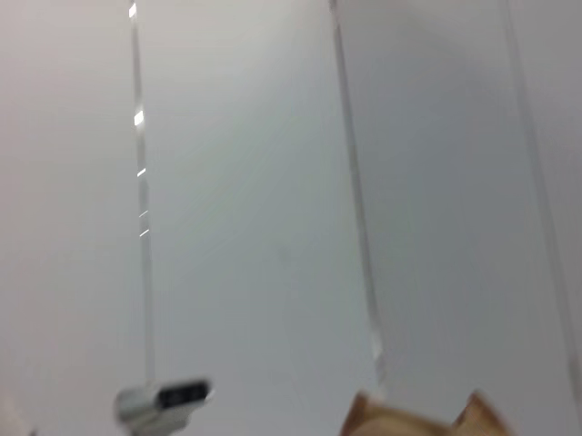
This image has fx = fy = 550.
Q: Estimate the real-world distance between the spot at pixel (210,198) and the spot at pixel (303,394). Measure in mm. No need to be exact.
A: approximately 363 millimeters
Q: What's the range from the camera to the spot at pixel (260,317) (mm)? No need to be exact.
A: approximately 918 millimeters
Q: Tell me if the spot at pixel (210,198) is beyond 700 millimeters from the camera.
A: yes
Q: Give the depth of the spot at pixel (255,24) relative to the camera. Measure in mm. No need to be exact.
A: approximately 1038 millimeters
